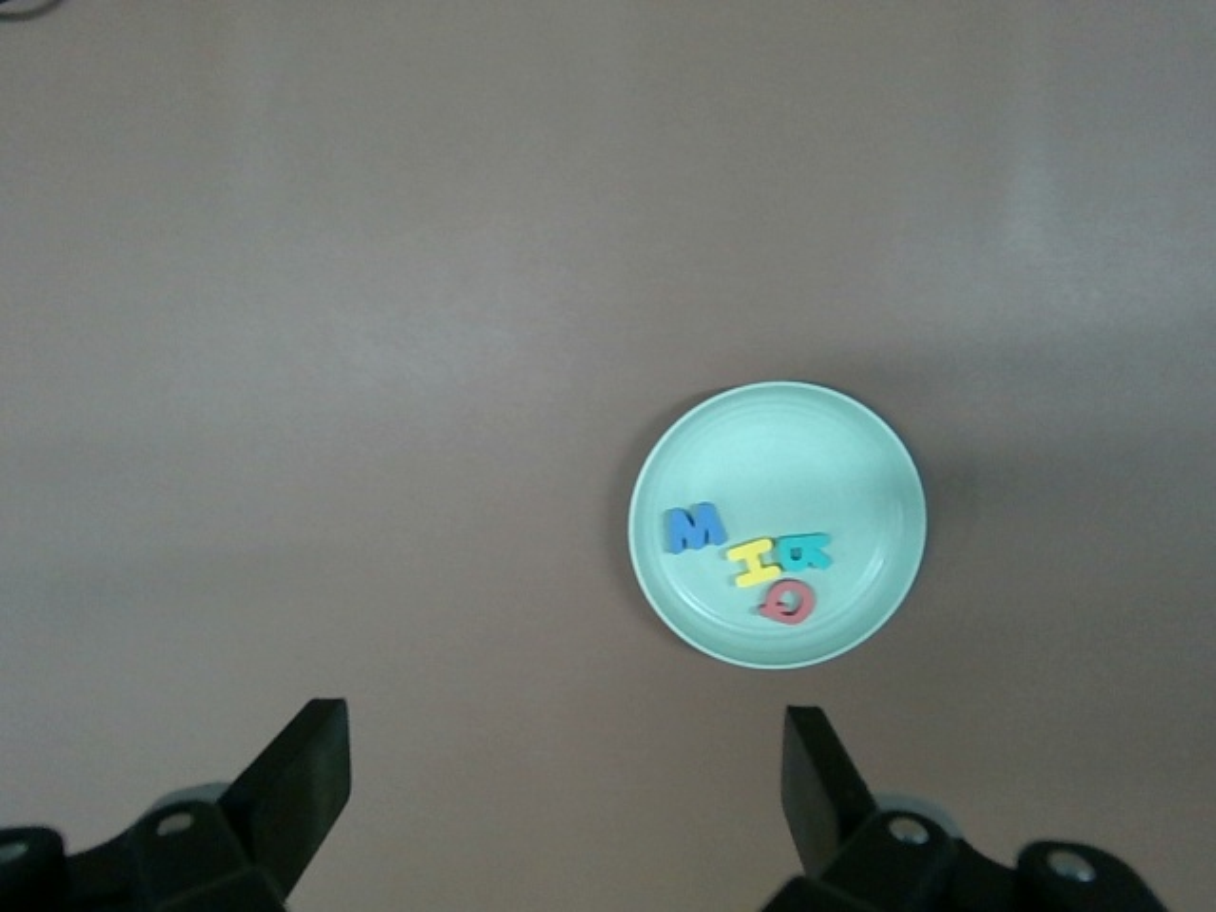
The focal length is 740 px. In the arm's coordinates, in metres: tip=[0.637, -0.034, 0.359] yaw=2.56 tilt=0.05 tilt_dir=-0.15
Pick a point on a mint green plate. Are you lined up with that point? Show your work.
Mint green plate: at (791, 456)
Spot straight below the gripper: (624, 495)
Error right in the picture ≈ 0.116 m
Error up in the picture ≈ 0.026 m
Picture right, in the arm's axes = (cos(yaw), sin(yaw)) = (cos(2.56), sin(2.56)) = (-0.836, 0.549)
Picture up, in the arm's axes = (-sin(yaw), cos(yaw)) = (-0.549, -0.836)
Move = error right * picture right + error up * picture up = 0.116 * (-0.836, 0.549) + 0.026 * (-0.549, -0.836) = (-0.111, 0.042) m
New position = tip + move = (0.637, -0.034) + (-0.111, 0.042) = (0.526, 0.008) m
Length of the move = sqrt((-0.111)^2 + 0.042^2) = 0.119 m
Lined up (within 0.02 m)? 0.119 >= 0.02, so no
